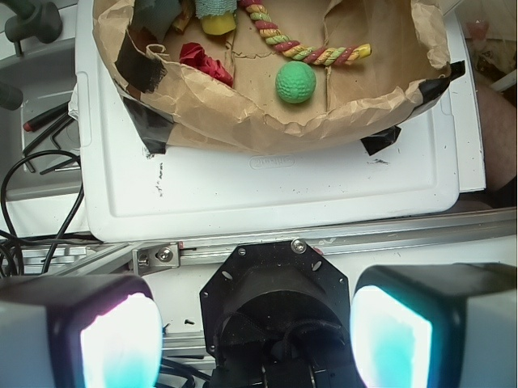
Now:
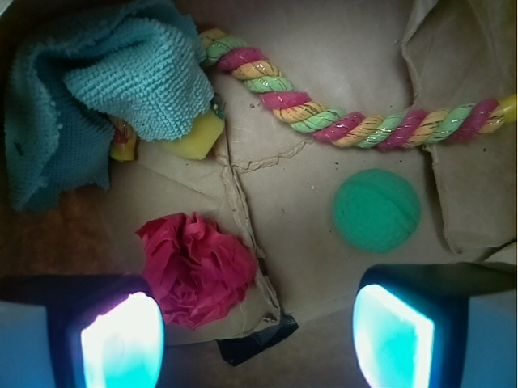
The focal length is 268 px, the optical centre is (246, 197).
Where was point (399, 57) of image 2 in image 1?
[322, 26]
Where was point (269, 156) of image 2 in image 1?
[251, 53]
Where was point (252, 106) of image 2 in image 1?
[250, 28]
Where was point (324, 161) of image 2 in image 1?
[278, 63]
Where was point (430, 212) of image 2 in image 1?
[322, 99]
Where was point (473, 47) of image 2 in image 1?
[358, 31]
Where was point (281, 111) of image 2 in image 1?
[263, 30]
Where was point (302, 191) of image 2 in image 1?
[263, 74]
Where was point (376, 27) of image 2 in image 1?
[317, 12]
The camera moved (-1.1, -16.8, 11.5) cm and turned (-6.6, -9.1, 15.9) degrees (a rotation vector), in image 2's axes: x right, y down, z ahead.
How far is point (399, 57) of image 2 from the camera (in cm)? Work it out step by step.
In image 1: (322, 26)
Lens distortion: too large to triangulate
Depth by eye: about 13.3 cm
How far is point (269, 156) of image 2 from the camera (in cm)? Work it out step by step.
In image 1: (251, 53)
Lens distortion: small
Corrected for the turn = (251, 53) rotated by (6.6, 9.1, -15.9) degrees = (248, 9)
Shift in y = 9 - 156 = -147 px
Pixels from centre = 9 - 197 = -188 px
Depth = (focal length * move down - pixels from centre * move ahead) / shift = (268 * (-16.8) - (-188) * 11.5) / (-147) = (-4502.4 - (-2162)) / (-147) = -2340.4 / (-147) = 15.9 cm
